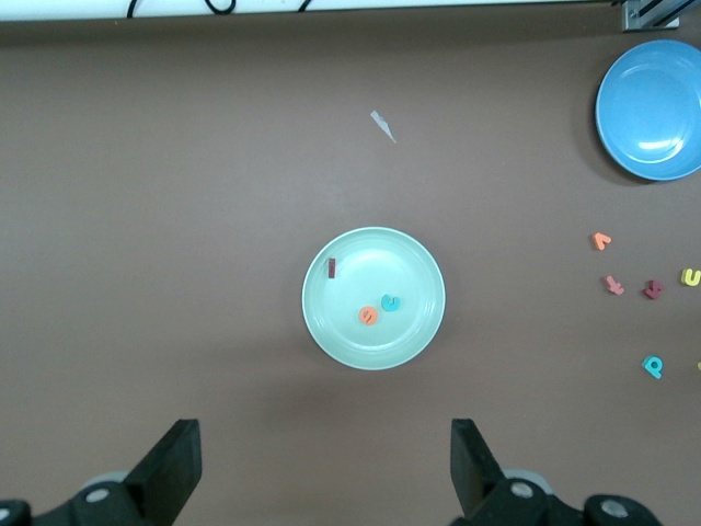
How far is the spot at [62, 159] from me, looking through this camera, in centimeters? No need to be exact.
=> 58
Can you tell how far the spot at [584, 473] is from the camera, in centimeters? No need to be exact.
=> 64
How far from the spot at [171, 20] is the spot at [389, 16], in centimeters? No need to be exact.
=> 30
